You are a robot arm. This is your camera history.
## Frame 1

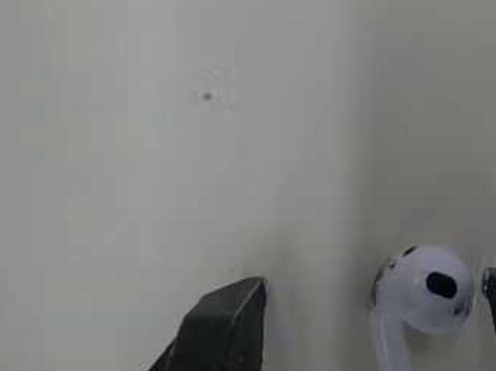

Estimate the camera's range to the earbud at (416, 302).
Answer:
3.8 inches
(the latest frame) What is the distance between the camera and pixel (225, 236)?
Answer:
4.0 inches
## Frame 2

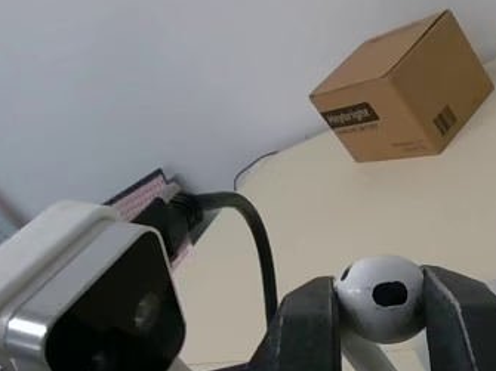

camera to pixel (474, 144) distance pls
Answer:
19.4 inches
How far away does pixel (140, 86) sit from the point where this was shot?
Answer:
35.2 inches
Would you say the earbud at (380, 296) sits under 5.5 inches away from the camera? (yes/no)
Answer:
yes
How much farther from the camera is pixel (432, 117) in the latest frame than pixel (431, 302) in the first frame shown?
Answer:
16.6 inches
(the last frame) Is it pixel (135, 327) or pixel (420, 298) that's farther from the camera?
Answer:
pixel (135, 327)
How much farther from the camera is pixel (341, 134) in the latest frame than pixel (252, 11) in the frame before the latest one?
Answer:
20.1 inches
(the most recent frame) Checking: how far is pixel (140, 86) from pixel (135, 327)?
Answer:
31.2 inches
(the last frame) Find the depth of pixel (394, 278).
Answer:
3.6 inches
